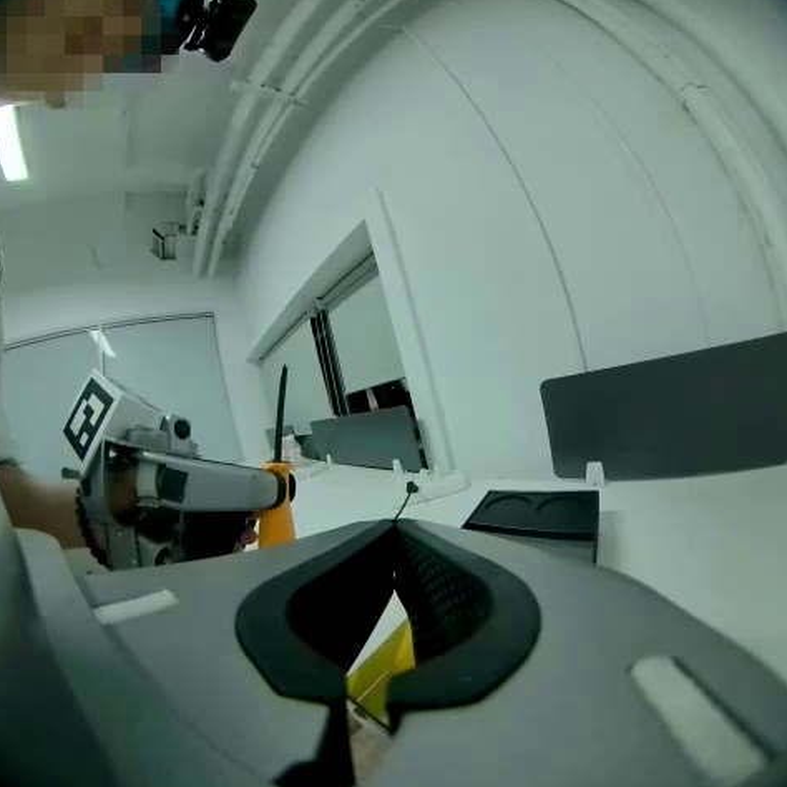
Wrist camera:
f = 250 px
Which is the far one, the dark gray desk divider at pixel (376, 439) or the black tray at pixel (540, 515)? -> The dark gray desk divider.
